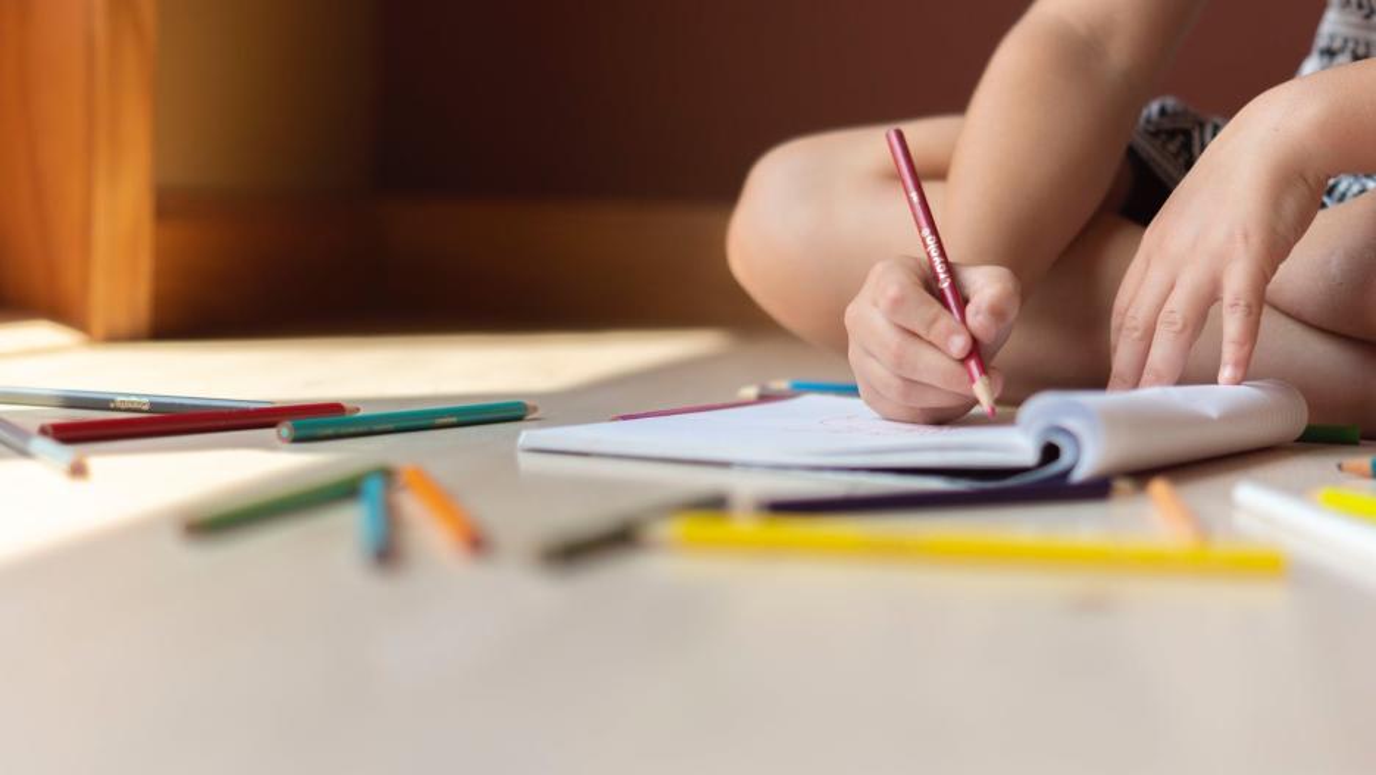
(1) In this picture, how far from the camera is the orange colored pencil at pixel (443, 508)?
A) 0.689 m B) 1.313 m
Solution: A
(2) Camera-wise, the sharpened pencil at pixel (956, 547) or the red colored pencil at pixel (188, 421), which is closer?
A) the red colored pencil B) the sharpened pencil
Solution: B
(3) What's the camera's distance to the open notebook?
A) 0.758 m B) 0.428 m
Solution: A
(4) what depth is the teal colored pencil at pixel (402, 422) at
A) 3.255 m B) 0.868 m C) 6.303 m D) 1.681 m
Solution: B
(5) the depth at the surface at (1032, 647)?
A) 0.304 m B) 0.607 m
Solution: B
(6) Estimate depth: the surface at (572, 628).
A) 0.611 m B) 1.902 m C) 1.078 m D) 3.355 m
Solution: A
